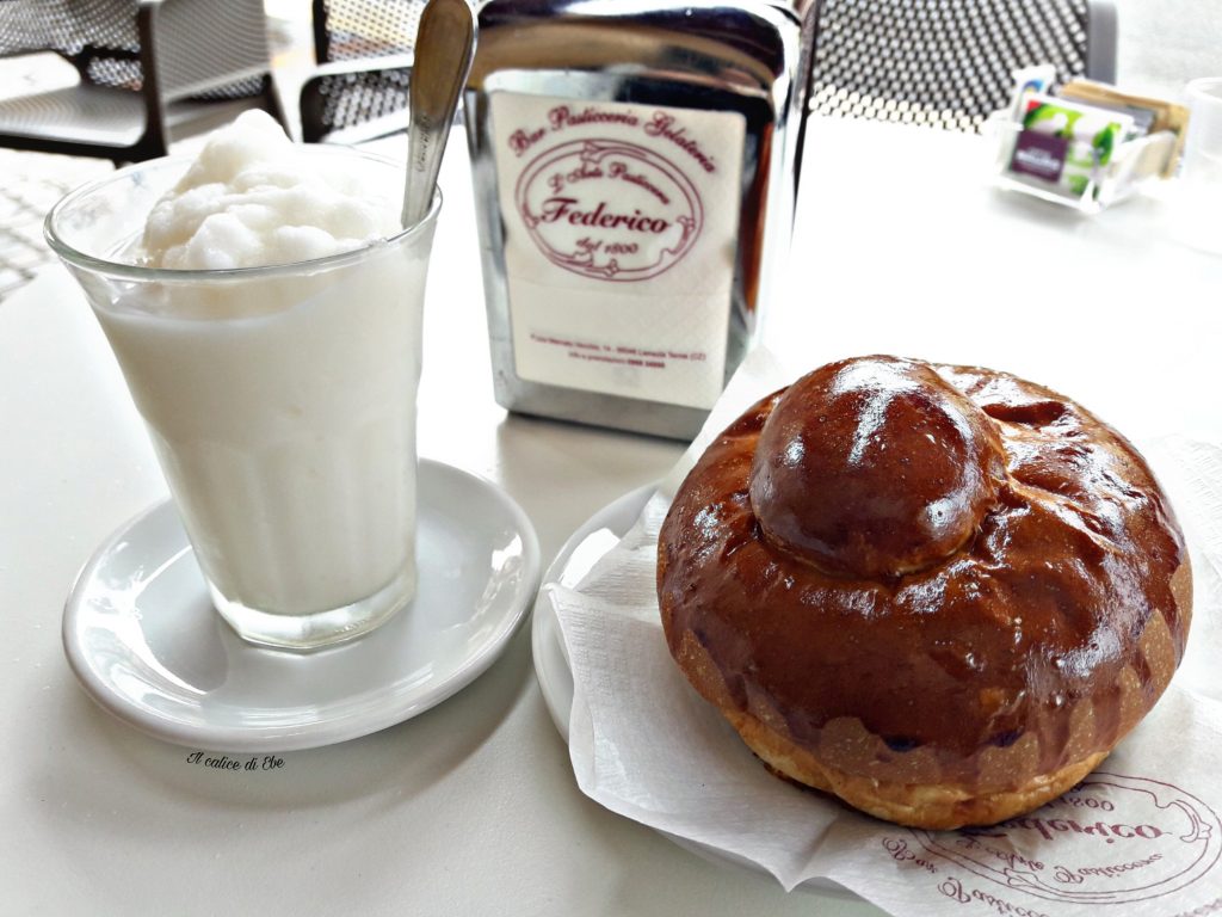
From the viewpoint of this photo, the white granita foam is 0.37 m away.
A straight line from the white granita foam @ (261, 205) to the glossy brown crust @ (949, 622) would be 0.19 m long.
Judging from the image, the white saucer @ (288, 691) is about 0.13 m long.
The physical width of the tall drinking glass comes out to 0.07 m.
The estimated width of the glossy brown crust is 0.11 m.
The photo places the white saucer @ (288, 691) at a depth of 0.41 m.
